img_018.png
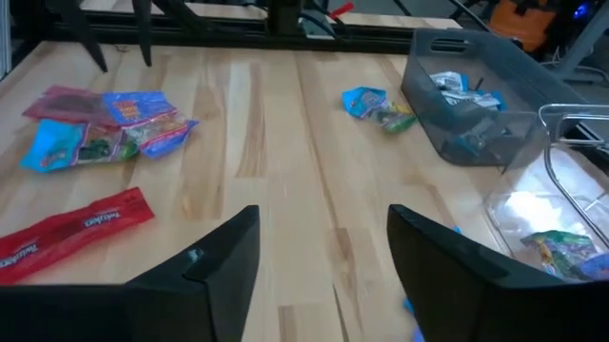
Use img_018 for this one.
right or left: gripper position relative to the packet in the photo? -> Right
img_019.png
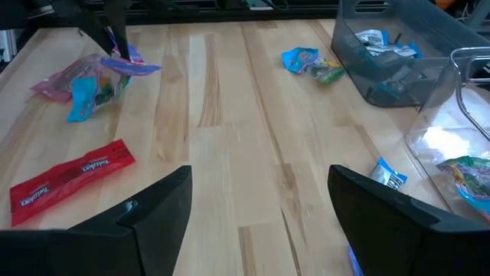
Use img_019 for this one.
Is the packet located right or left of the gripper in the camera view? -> Left
